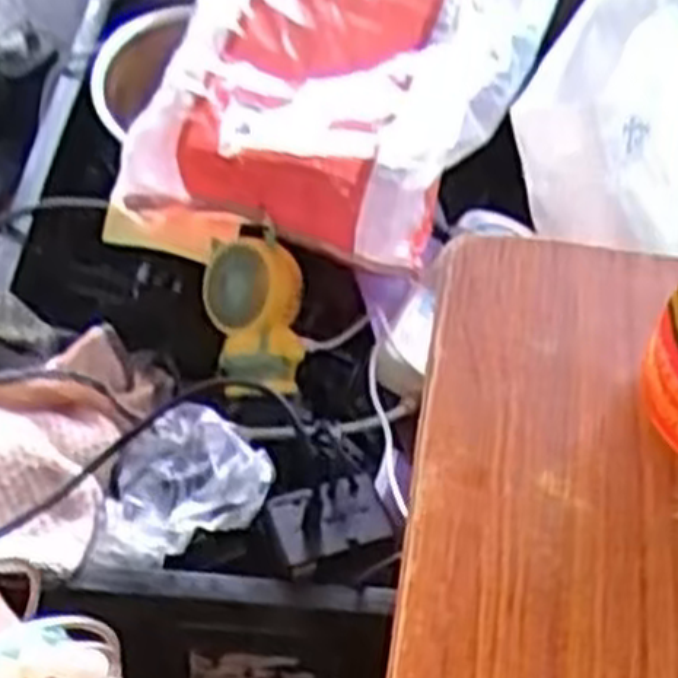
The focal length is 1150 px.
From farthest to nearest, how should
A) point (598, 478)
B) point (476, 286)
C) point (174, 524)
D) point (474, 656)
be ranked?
point (174, 524) > point (476, 286) > point (598, 478) > point (474, 656)

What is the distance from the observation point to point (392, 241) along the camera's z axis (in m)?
0.764

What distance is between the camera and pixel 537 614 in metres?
0.332

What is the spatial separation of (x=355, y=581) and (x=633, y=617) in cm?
33.1

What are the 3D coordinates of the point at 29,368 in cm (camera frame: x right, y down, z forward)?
(-19.6, 1.9, 73.6)

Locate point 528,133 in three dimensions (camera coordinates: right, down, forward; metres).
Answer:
(0.080, -0.086, 0.486)

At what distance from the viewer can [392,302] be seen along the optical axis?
858mm

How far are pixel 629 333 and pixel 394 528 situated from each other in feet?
1.045

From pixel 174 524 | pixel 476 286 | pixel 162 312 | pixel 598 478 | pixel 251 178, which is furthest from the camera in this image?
pixel 162 312

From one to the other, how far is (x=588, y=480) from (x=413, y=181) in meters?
0.420

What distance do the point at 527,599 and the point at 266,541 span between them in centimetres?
35.0

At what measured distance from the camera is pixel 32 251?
88.8 cm

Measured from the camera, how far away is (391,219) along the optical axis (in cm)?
76.2

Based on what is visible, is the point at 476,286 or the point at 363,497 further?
the point at 363,497

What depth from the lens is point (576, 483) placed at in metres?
0.360

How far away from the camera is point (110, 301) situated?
886 mm

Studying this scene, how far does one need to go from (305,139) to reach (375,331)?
140 millimetres

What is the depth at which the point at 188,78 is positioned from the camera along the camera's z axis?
803 mm

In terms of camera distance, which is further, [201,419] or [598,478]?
[201,419]

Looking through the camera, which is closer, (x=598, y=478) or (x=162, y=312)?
(x=598, y=478)

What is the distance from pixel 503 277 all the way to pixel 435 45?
462 mm

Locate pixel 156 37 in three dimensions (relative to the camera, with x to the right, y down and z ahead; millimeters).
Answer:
(-149, -246, 965)

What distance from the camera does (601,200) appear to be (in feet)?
1.672
